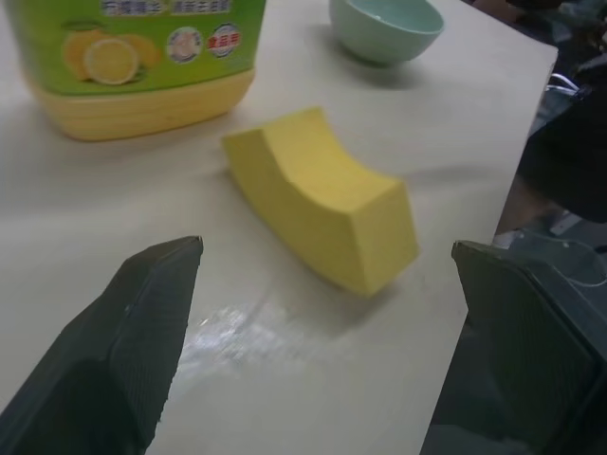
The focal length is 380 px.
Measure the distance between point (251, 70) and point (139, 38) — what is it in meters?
0.08

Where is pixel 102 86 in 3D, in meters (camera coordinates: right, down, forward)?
(-0.106, -0.076, 0.195)

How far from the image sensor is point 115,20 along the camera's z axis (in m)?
0.17

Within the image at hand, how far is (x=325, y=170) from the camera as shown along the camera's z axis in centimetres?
20.9

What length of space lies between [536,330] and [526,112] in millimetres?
435

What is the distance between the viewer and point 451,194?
283mm

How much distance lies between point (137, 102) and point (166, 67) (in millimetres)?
27

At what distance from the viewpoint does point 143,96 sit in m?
0.21

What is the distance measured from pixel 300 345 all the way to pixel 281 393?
2.4 centimetres

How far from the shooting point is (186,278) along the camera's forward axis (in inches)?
3.46

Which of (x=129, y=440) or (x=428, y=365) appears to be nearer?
(x=129, y=440)

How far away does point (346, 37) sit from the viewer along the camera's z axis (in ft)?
1.24

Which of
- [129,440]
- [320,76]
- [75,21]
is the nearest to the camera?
[129,440]

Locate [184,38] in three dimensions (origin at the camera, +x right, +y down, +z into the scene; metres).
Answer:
(-0.064, -0.103, 0.199)

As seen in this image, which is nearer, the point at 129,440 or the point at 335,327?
the point at 129,440

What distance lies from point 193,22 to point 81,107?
0.08m

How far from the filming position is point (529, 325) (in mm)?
69

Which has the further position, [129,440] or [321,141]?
[321,141]

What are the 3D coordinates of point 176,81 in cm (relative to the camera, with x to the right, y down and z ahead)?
(-7.4, -8.6, 21.7)

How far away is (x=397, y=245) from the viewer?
20.1cm

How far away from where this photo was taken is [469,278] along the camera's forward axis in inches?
3.67

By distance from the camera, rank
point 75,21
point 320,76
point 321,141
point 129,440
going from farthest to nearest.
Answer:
point 320,76 → point 321,141 → point 75,21 → point 129,440

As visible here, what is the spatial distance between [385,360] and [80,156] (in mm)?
202
